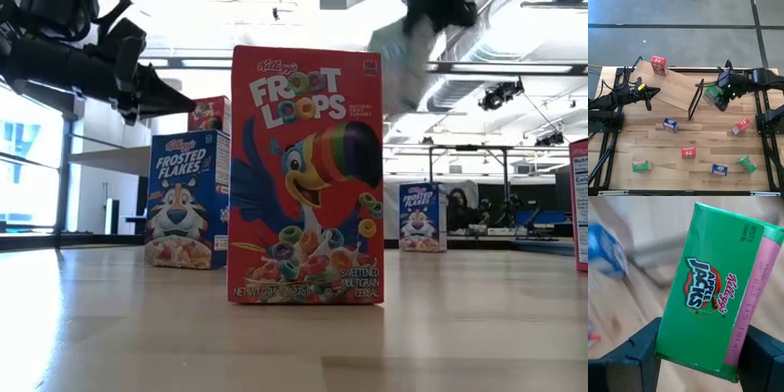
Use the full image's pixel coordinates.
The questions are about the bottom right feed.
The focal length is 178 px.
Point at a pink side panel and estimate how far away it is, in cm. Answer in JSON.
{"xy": [734, 351], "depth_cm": 7.5}
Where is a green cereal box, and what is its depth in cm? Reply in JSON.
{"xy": [721, 289], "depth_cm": 7.3}
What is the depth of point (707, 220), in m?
0.07
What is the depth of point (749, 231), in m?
0.07
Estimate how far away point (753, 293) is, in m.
0.07
